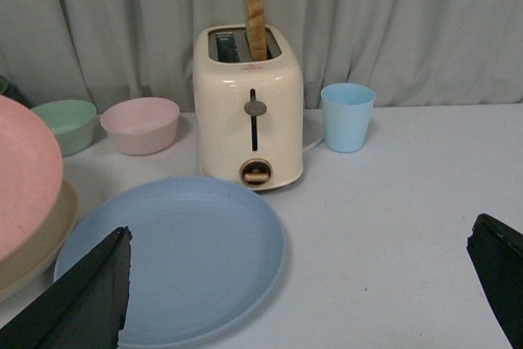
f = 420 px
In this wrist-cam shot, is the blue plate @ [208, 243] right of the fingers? no
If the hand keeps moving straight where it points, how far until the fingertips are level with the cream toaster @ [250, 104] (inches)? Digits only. 13.0
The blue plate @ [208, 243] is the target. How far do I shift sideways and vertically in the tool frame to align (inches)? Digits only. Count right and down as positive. -2.1, 10.2
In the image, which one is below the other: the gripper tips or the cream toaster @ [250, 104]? the gripper tips
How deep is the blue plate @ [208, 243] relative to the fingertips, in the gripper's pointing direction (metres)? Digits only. 0.258
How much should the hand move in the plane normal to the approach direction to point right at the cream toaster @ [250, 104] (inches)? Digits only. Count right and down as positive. -0.3, 5.0
